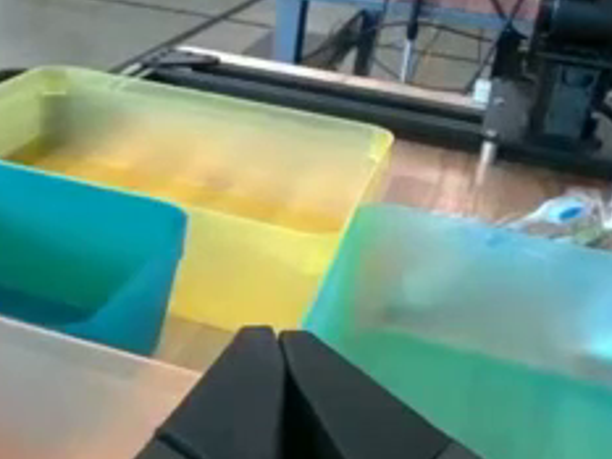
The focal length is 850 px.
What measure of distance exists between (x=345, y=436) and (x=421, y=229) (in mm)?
340

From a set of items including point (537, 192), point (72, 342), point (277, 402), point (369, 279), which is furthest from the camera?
point (537, 192)

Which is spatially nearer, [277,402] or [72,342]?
[277,402]

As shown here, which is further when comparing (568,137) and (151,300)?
(568,137)

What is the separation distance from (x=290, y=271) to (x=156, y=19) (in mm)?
4571

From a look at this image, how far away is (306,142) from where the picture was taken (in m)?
0.63

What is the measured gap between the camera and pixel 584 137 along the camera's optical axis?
771 mm

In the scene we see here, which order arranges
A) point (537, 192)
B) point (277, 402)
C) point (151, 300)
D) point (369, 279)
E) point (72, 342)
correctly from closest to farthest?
point (277, 402)
point (72, 342)
point (151, 300)
point (369, 279)
point (537, 192)

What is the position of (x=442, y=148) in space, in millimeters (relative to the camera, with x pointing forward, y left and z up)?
(803, -122, 74)

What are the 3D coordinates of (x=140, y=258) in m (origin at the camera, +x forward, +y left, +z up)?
(0.430, 0.086, -0.015)

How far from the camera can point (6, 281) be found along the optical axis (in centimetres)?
45.6

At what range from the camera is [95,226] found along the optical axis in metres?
0.43

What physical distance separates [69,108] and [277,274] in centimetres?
28.9

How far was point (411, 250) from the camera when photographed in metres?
0.42

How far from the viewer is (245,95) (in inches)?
32.82

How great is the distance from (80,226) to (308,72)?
1.753 feet

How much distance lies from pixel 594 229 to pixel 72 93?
1.299 feet

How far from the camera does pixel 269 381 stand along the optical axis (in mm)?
88

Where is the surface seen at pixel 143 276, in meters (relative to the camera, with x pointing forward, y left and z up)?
(0.367, 0.072, -0.021)

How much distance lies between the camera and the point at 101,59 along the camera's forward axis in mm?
4209

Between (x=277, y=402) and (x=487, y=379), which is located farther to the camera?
(x=487, y=379)

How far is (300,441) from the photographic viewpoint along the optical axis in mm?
87
